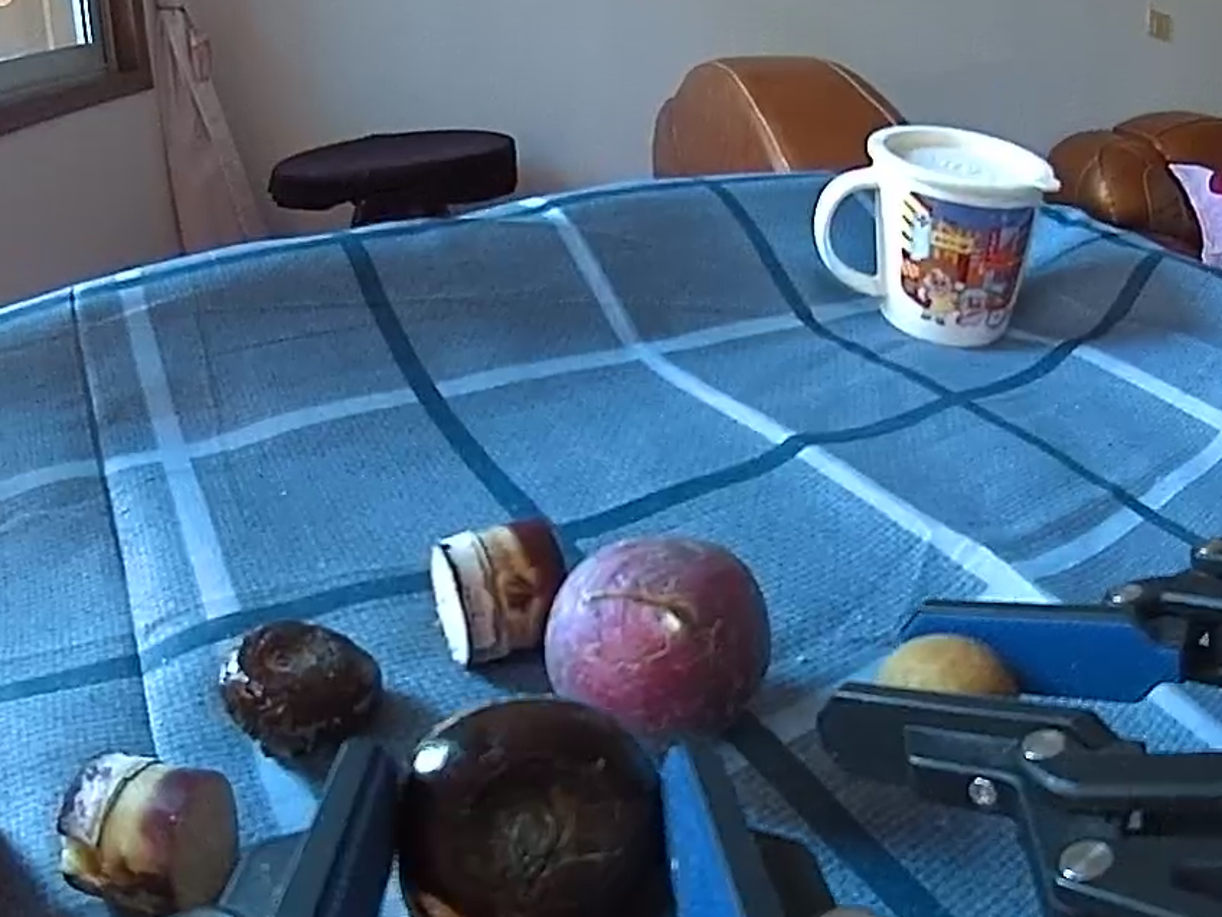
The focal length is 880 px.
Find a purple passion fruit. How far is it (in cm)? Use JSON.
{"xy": [656, 630], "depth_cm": 17.6}
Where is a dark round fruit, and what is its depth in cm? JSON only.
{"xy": [533, 839], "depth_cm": 11.0}
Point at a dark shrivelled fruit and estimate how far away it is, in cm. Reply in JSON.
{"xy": [303, 688], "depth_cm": 19.6}
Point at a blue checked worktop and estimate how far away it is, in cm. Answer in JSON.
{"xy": [296, 450], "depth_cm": 31.9}
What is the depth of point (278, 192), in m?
1.894
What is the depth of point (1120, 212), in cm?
187.4
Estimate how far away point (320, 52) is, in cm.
214.6
